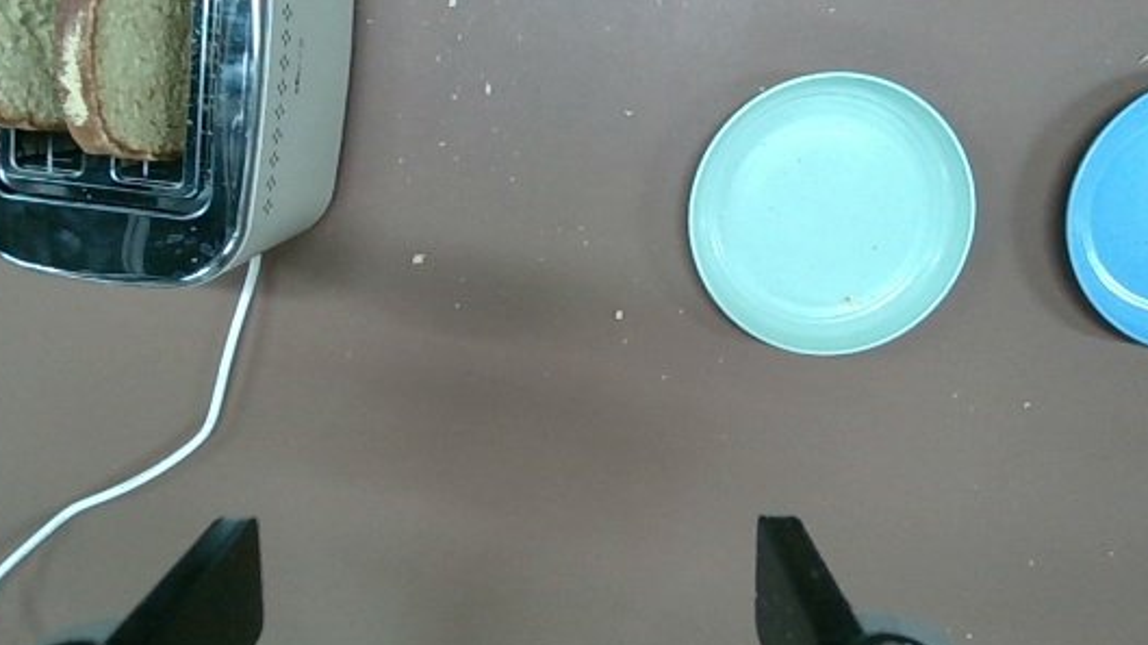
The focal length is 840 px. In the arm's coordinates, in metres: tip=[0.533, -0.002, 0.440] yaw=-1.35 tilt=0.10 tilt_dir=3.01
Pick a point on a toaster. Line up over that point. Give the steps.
Toaster: at (287, 55)
Going straight down, the gripper lands at: (570, 192)
Gap right in the picture ≈ -0.147 m
Gap up in the picture ≈ 0.098 m
Picture right, in the arm's axes = (cos(yaw), sin(yaw)) = (cos(-1.35), sin(-1.35)) = (0.219, -0.976)
Picture up, in the arm's axes = (-sin(yaw), cos(yaw)) = (0.976, 0.219)
Move = gap right · picture right + gap up · picture up = -0.147 · (0.219, -0.976) + 0.098 · (0.976, 0.219) = (0.063, 0.165) m
New position = tip + move = (0.533, -0.002) + (0.063, 0.165) = (0.596, 0.163) m
Length of the move = √(0.063² + 0.165²) = 0.177 m
Lined up already (within 0.02 m)? 0.177 ≥ 0.02, so no
